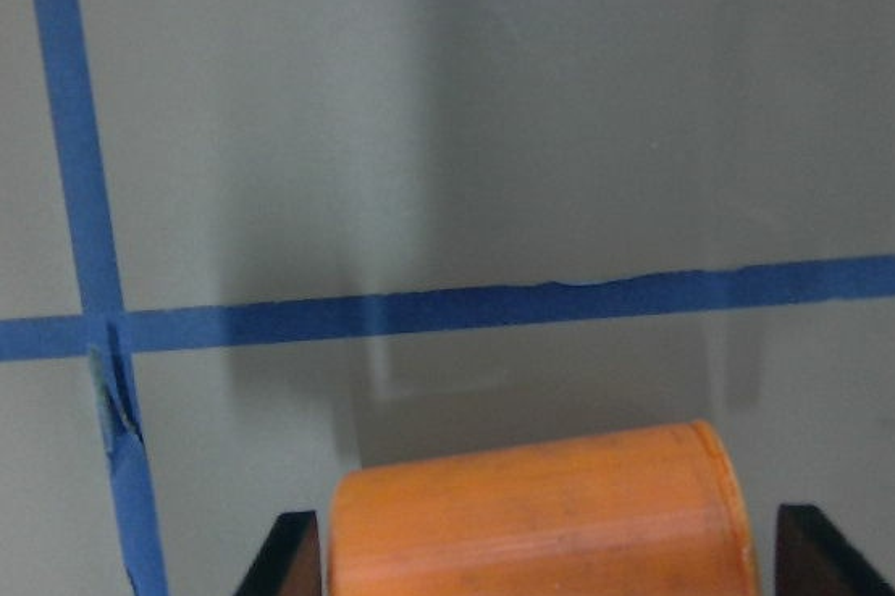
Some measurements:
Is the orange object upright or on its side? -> It is lying on its side.
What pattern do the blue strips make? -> Crossing lines
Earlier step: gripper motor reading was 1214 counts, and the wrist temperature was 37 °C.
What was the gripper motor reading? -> 1214 counts
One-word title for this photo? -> Cylinder
